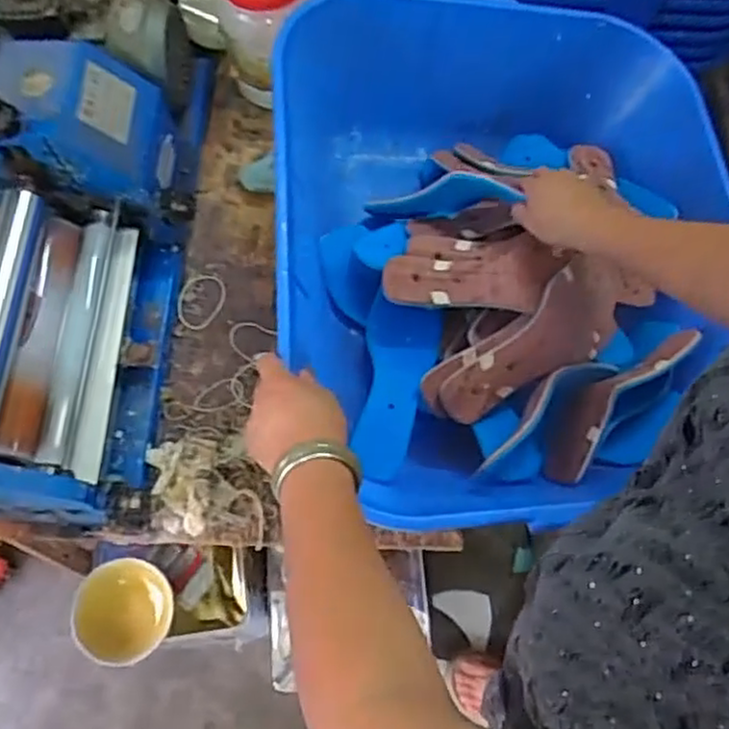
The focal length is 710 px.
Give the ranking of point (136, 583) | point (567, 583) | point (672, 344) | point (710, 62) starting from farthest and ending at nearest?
point (710, 62)
point (136, 583)
point (672, 344)
point (567, 583)

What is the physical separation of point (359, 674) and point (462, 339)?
0.46 metres

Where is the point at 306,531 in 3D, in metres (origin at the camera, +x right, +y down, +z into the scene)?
(-0.039, 0.111, 0.471)

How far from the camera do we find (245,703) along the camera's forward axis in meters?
1.34

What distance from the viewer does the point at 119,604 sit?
103.8 centimetres

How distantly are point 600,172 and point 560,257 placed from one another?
0.19 metres

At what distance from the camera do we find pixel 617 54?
35.09 inches

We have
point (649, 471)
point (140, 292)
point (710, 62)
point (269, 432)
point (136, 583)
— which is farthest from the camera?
point (710, 62)

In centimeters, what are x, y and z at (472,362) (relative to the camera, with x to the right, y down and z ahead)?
(11.2, -0.2, 73.2)

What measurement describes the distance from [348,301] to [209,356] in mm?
191

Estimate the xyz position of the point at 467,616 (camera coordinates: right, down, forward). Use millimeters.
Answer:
(201, 492, 1377)

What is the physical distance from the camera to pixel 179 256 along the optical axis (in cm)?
89.1

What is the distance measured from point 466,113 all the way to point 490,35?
0.340ft

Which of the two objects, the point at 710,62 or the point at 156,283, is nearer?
the point at 156,283

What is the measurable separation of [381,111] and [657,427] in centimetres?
52.7

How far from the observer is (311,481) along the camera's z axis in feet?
1.70

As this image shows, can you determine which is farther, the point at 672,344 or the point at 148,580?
the point at 148,580

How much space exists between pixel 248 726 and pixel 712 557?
1279 mm

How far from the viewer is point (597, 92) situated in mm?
925

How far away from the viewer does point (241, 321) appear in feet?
2.90

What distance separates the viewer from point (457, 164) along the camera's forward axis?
873 mm

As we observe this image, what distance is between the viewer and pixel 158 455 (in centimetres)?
77.3

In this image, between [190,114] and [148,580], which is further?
[148,580]
